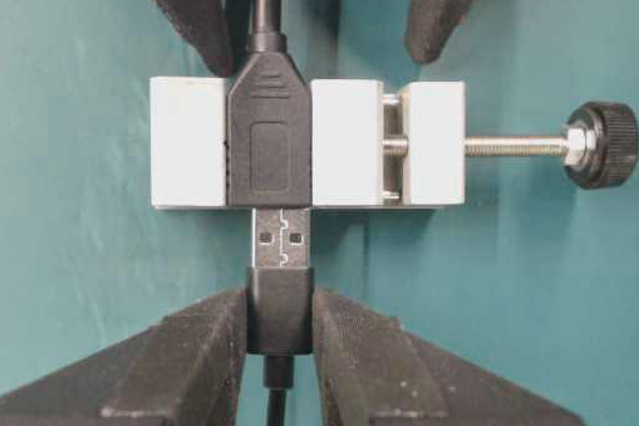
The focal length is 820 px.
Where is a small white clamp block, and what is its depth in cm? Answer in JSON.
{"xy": [190, 108], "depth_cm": 14.7}
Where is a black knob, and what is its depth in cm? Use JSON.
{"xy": [608, 163], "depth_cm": 16.4}
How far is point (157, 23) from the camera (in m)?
0.17
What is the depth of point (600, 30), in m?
0.18
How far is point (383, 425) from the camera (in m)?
0.08
